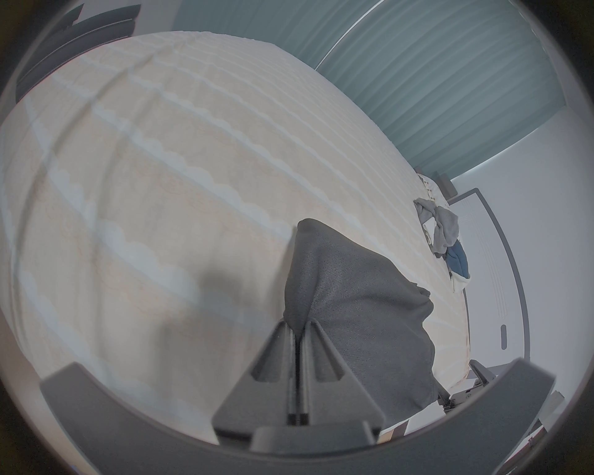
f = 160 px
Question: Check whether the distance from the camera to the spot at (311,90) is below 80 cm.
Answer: yes

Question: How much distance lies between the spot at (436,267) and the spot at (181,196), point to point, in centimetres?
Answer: 67.3

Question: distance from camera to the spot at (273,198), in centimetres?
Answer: 15.3

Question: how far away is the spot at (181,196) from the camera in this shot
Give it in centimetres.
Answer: 10.3

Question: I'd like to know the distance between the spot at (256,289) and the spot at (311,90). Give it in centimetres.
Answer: 59.6

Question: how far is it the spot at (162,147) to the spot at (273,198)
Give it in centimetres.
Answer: 11.5

